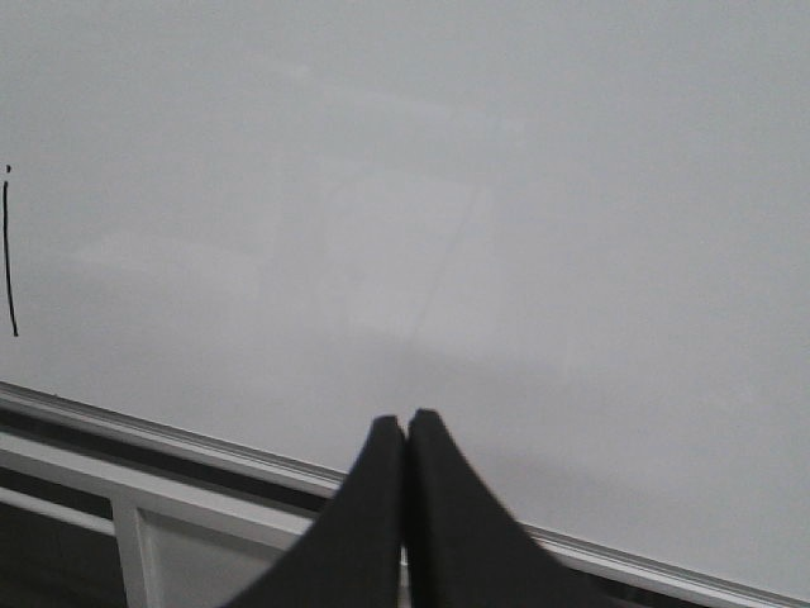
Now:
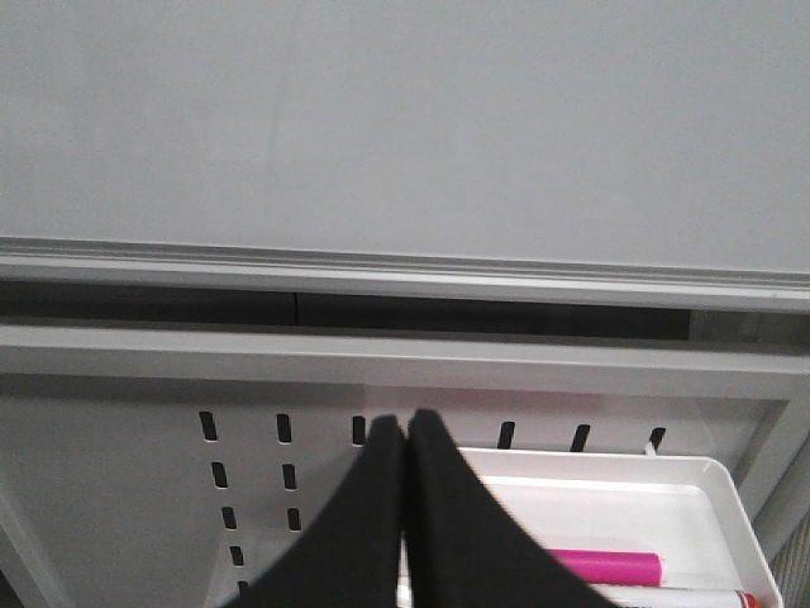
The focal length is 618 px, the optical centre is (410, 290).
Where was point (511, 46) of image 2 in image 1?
[587, 406]
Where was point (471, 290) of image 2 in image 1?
hidden
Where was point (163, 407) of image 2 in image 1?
hidden
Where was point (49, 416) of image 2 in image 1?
[212, 561]
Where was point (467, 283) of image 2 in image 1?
hidden
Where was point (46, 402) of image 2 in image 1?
[213, 550]
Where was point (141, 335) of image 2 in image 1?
[293, 524]
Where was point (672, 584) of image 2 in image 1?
out of view
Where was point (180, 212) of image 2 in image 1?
[343, 455]
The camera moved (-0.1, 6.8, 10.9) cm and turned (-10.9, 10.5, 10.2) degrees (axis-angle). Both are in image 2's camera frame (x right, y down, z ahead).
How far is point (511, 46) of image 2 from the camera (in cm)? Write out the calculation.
Match in image 1: (587, 406)
Lens distortion: small
With the camera's turn undone = (587, 406) rotated by (10.9, -10.5, -10.2) degrees = (475, 264)
Shift in y = 264 - 46 = 218 px
Pixels from centre = 264 - 290 = -26 px
Depth = (focal length × move down - pixels from centre × move ahead) / shift = (618 × 6.8 - (-26) × 10.9) / 218 = (4202.4 - (-283.4)) / 218 = 4485.8 / 218 = 20.6 cm
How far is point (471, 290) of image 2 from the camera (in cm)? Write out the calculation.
Match in image 1: hidden, so can't triangulate
Estimated depth ≈ 26.0 cm
